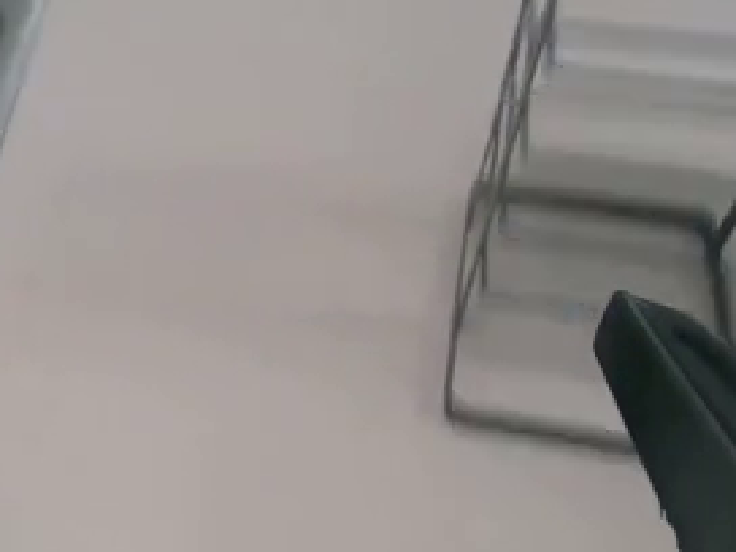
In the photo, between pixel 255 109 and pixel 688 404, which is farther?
pixel 255 109

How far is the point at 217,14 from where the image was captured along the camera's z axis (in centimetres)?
57.2

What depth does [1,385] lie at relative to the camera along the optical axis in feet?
1.077

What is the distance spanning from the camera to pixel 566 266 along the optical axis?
422mm

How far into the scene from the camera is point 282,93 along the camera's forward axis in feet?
1.673

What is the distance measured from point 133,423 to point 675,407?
0.244 m

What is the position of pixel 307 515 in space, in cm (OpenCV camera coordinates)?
(-2.2, 8.4, 30.6)

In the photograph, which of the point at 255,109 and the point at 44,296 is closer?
the point at 44,296

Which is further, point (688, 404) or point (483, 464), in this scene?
point (483, 464)

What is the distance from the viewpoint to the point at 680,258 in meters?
0.438

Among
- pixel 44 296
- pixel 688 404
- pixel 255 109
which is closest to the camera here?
pixel 688 404

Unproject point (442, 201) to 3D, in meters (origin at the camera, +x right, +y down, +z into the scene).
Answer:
(0.034, -0.036, 0.449)

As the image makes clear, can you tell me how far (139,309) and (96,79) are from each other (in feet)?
0.639

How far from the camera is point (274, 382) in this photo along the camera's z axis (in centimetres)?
34.9

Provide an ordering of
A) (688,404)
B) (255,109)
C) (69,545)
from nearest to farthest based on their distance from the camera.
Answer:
(688,404) → (69,545) → (255,109)

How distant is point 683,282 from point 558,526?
154 mm

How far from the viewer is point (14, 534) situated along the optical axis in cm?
28.1

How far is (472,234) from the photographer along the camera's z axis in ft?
1.419

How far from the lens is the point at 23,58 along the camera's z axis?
1.689ft

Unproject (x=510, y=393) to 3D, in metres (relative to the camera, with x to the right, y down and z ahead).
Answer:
(0.055, 0.047, 0.360)

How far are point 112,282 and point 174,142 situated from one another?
0.114 m

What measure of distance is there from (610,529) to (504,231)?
0.530 ft

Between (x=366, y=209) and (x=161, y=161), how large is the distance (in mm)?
109
